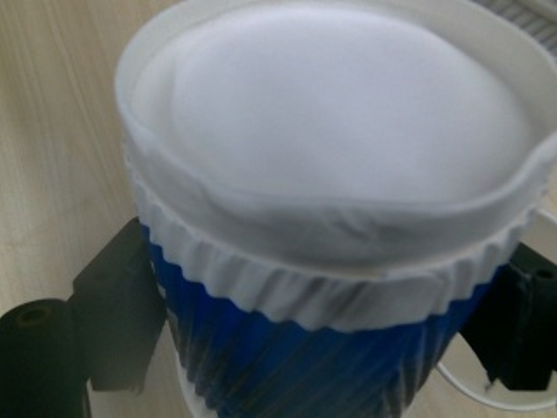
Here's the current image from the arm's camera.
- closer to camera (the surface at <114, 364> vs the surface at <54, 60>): surface at <114, 364>
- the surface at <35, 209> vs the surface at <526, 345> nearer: surface at <526, 345>
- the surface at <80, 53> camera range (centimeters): 24.4
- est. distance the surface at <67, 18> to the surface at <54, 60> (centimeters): 3.1
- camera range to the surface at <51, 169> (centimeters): 22.9
